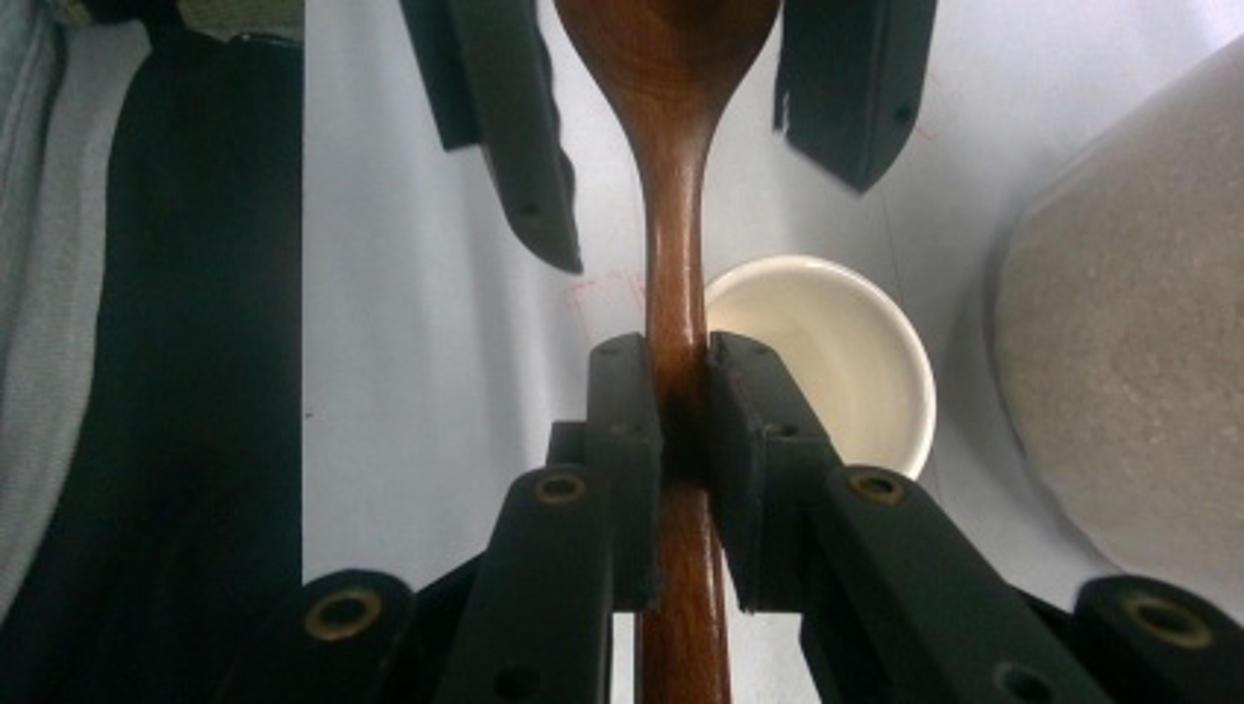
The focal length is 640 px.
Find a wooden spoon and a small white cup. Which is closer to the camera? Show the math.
Wooden spoon: pixel (667, 51), depth: about 9.0 cm
Small white cup: pixel (793, 300), depth: about 16.0 cm
Comparison: 9.0 < 16.0
Answer: wooden spoon
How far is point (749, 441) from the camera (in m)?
0.073
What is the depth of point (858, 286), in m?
0.147
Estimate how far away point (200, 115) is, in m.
0.279
